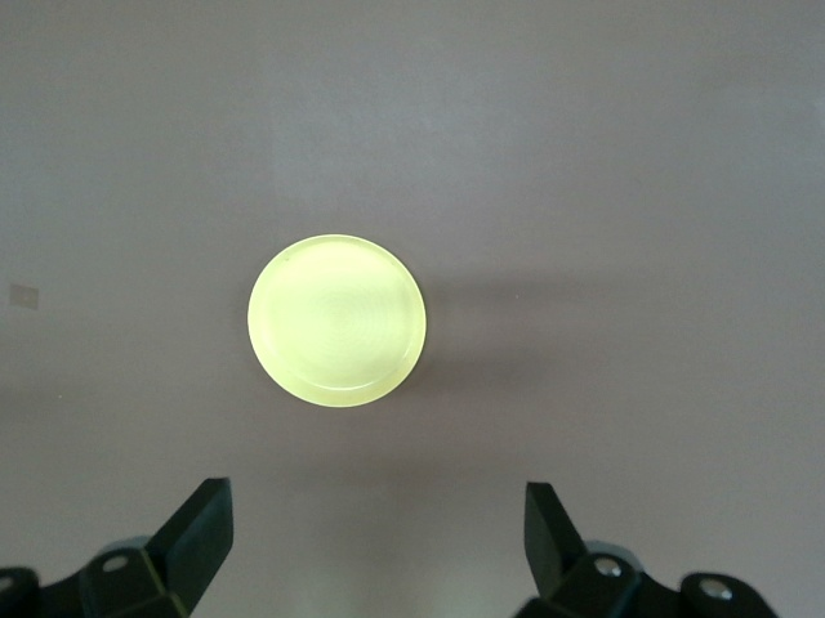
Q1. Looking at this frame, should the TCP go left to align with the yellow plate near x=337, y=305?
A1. Yes

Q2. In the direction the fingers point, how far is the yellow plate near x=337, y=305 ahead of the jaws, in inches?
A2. 14.7 in forward.

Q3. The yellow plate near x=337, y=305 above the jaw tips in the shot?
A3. Yes.

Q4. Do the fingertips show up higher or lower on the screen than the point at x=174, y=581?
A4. Higher.

